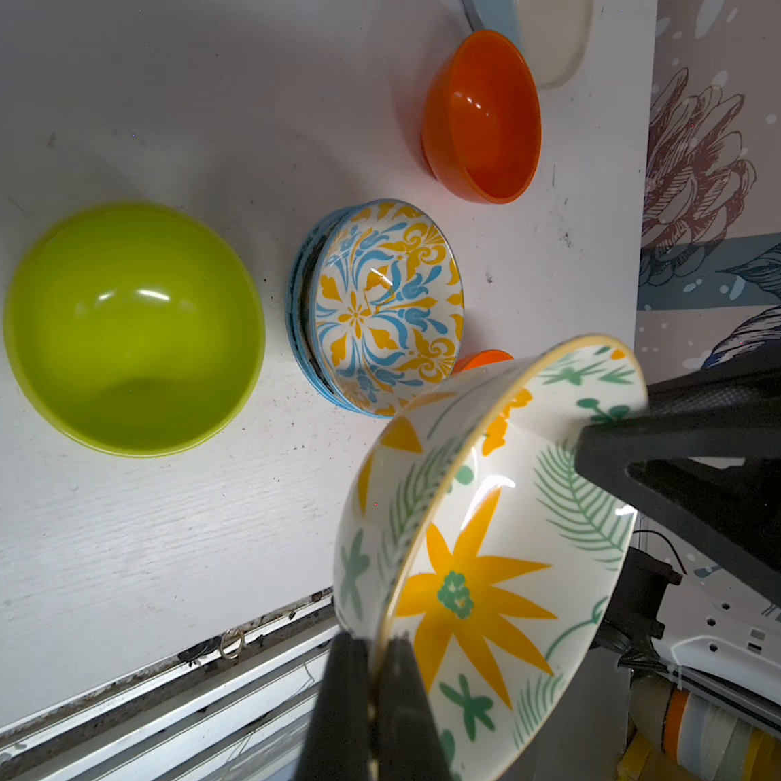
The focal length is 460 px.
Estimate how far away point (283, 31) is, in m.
0.29
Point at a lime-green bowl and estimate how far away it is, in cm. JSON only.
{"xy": [132, 314], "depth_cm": 24.7}
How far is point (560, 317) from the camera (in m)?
0.52
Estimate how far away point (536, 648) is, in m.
0.16
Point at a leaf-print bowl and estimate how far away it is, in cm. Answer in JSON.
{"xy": [376, 294], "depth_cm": 30.4}
